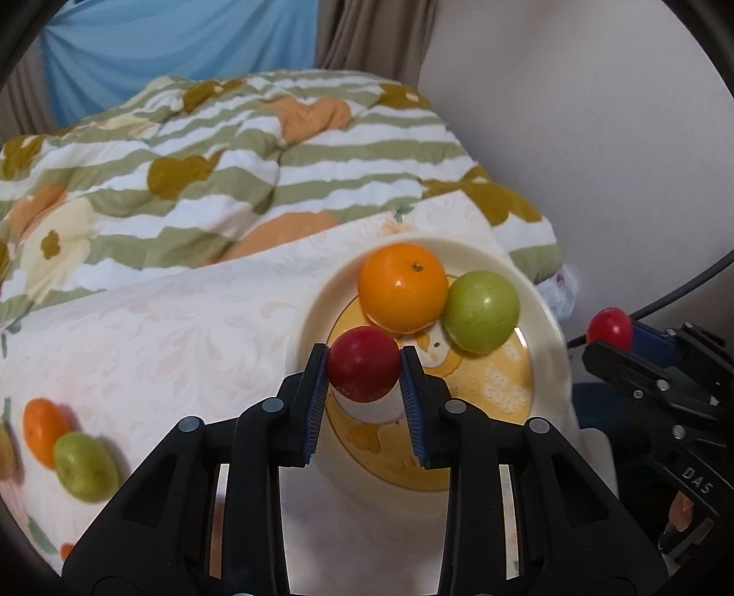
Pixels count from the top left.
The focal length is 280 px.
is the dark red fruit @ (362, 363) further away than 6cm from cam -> Yes
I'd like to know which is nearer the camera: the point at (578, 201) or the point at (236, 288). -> The point at (236, 288)
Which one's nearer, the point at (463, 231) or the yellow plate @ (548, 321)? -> The yellow plate @ (548, 321)
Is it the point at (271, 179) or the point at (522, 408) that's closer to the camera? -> The point at (522, 408)
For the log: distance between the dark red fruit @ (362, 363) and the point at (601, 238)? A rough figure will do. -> About 69cm
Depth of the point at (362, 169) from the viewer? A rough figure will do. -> About 56cm
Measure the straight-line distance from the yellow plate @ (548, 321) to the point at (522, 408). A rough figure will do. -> About 7cm
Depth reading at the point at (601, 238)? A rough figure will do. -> About 49cm
